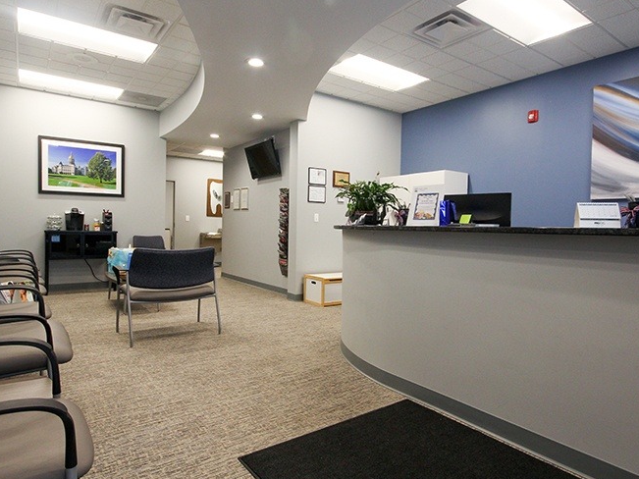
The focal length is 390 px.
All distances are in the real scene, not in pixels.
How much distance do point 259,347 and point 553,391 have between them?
2.35 meters

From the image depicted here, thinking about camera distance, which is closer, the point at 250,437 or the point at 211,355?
the point at 250,437

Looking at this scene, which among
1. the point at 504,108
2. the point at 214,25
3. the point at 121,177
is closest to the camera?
the point at 214,25

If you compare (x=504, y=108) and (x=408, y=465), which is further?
(x=504, y=108)

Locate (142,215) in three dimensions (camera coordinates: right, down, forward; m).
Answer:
(-3.01, -0.41, 6.72)

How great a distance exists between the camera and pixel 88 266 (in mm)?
6351

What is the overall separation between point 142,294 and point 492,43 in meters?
4.29

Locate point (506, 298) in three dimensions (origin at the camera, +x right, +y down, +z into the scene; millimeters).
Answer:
(964, 304, 2038)

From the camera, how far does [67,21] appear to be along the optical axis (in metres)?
3.84

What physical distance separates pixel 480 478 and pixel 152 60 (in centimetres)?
502

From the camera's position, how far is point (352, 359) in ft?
10.2

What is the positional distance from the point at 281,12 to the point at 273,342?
276cm

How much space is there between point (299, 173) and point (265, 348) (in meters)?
2.94

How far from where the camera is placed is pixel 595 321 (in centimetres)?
174

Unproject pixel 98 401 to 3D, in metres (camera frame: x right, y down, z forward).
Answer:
(-1.35, 0.99, 2.44)

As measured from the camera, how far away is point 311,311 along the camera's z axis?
5069 mm

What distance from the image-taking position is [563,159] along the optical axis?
4750 mm

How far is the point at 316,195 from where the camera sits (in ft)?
19.4

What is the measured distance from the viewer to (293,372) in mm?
2961

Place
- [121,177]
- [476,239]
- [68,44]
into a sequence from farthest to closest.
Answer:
1. [121,177]
2. [68,44]
3. [476,239]

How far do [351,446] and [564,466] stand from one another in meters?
0.98

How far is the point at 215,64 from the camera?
3772 mm
